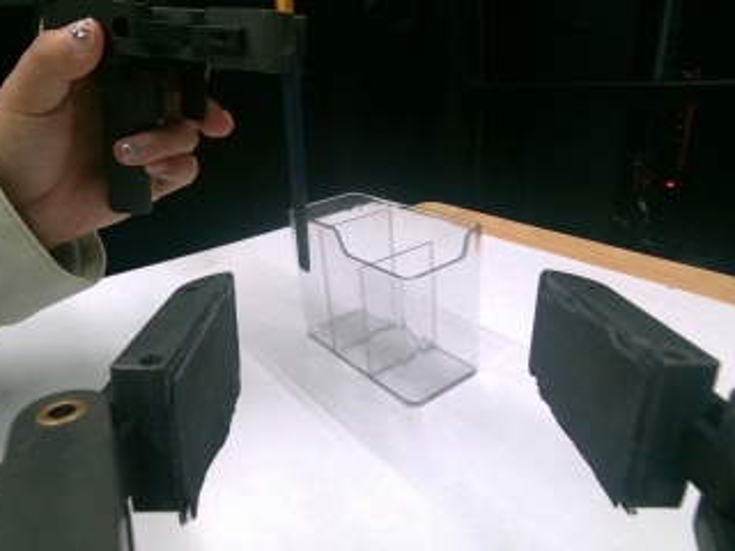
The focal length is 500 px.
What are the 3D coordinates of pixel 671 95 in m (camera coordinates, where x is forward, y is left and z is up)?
(1.088, -0.645, 0.383)

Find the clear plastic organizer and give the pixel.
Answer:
[396,299]

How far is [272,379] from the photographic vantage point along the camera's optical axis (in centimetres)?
34.0

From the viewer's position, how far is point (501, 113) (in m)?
1.526

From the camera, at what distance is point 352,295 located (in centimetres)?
31.5

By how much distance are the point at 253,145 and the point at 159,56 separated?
889 millimetres

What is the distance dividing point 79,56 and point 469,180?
1.476 meters

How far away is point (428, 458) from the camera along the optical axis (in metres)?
0.266

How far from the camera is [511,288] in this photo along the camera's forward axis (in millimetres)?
442

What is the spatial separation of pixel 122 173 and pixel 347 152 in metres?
1.101

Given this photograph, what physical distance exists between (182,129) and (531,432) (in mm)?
260

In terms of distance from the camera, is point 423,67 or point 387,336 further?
point 423,67

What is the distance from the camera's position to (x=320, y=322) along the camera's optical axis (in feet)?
1.195

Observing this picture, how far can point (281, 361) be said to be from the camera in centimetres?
35.9

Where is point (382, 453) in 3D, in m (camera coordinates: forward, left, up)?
(0.270, -0.008, -0.096)

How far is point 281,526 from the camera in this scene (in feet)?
0.756

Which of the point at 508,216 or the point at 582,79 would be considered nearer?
the point at 582,79

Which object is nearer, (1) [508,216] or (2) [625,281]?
(2) [625,281]
